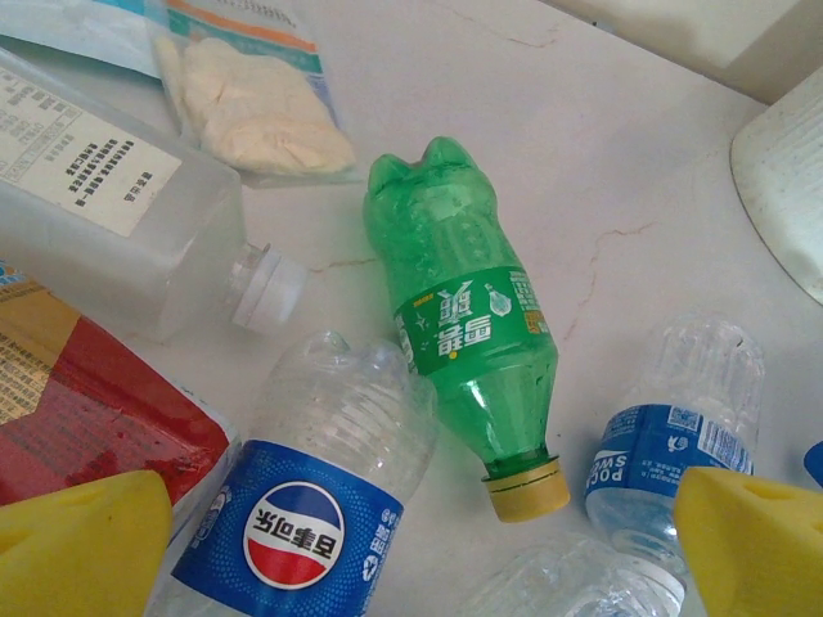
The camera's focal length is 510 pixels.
Sweeping your gaze from the left side of the picture, which of the white cap at (273, 292) or the green bottle at (472, 328) would you notice later?
[A] the green bottle [B] the white cap
-> A
Is the green bottle at (472, 328)'s pixel column index in the image lower than the white cap at (273, 292)'s?
[A] yes [B] no
-> B
